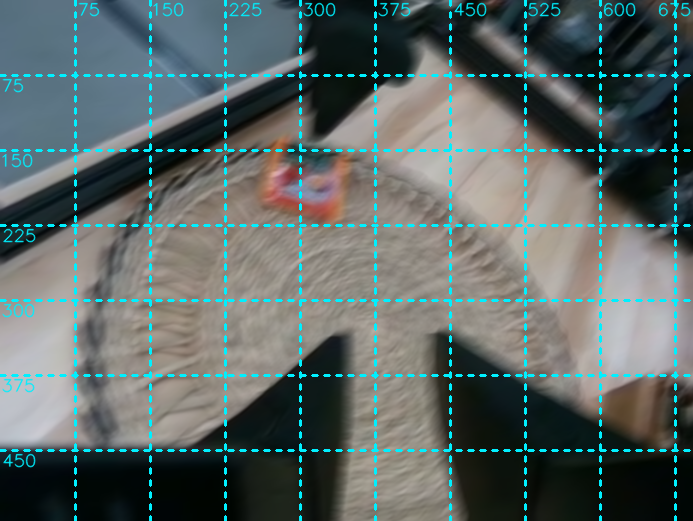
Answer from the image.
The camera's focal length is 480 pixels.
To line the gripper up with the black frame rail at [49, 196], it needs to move 19.9 cm to the left.
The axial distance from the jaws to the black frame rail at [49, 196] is 20.1 cm.
